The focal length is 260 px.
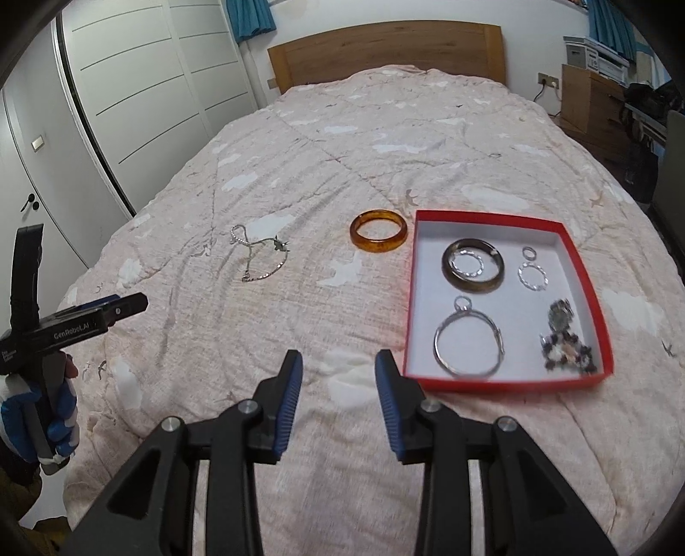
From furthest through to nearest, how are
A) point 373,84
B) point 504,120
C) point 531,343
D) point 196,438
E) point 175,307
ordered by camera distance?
point 373,84, point 504,120, point 175,307, point 531,343, point 196,438

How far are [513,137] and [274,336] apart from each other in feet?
2.51

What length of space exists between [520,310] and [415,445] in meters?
0.23

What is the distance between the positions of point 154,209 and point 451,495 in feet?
2.90

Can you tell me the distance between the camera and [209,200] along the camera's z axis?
53.5 centimetres

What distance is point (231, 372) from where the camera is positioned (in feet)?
0.83

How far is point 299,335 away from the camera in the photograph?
0.26m

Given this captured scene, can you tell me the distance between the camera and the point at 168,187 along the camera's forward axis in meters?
0.76

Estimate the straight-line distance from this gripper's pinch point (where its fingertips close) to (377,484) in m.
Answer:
0.12

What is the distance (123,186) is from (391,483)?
1.41 m

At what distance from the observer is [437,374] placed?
0.21m

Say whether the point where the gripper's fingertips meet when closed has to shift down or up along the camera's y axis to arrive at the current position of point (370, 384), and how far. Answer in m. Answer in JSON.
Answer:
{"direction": "down", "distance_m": 0.045}

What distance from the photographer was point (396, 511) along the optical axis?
14.0 centimetres

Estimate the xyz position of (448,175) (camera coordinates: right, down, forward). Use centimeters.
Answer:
(19.2, -19.9, 40.3)

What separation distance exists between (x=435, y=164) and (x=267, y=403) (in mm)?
496

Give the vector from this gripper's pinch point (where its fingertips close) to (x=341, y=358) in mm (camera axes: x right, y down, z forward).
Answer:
(0, 28, 108)

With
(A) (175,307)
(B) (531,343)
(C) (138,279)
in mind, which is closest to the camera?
(B) (531,343)

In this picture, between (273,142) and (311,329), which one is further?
(273,142)

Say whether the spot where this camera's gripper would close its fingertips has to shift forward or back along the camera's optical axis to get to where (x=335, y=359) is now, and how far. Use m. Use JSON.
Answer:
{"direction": "forward", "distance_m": 0.107}

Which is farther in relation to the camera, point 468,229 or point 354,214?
point 354,214

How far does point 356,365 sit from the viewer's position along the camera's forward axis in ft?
0.76

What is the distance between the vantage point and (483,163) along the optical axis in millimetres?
426

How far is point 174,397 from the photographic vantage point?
243mm

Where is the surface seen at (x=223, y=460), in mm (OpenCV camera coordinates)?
(-29, 43, 51)

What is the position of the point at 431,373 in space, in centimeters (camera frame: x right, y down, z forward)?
(8.0, 7.4, 21.2)

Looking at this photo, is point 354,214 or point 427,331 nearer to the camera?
point 427,331

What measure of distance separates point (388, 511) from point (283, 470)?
0.296 feet
